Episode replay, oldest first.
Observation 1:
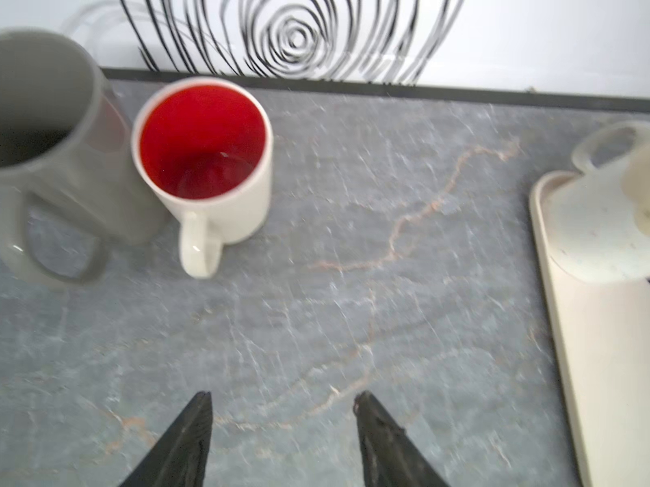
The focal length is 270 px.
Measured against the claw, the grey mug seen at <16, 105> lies left.
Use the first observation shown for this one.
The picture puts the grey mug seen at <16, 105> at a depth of 157 millimetres.
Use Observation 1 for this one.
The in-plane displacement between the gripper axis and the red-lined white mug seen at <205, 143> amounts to 63 millimetres to the left and 59 millimetres up.
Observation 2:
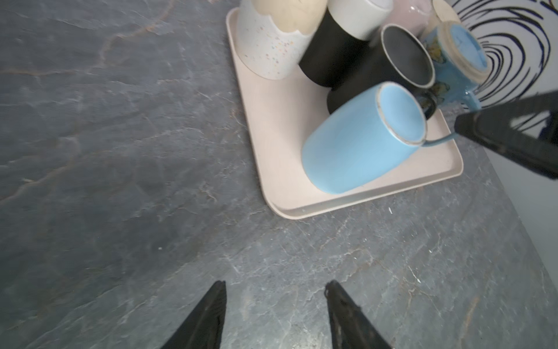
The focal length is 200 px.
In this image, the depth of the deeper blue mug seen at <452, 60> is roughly 216 millimetres.
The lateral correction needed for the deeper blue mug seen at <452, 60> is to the right.
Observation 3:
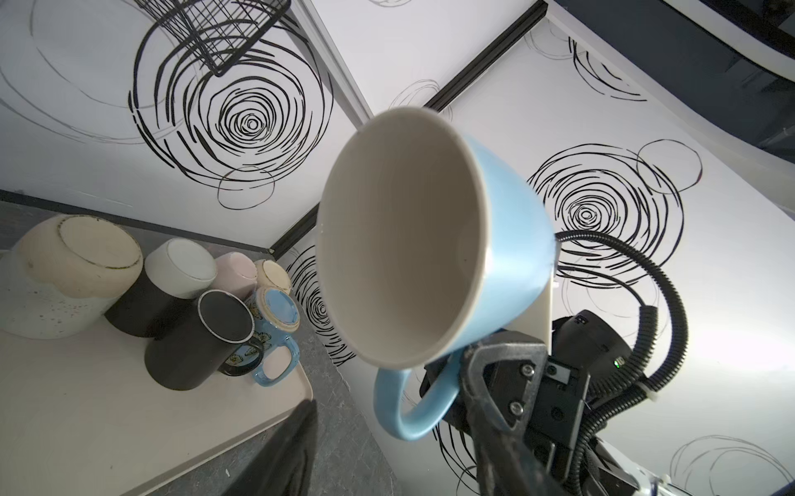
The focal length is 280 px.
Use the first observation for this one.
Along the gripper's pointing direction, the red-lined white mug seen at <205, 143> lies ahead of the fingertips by 179 millimetres.
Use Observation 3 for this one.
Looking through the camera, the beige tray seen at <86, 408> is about 272 millimetres away.
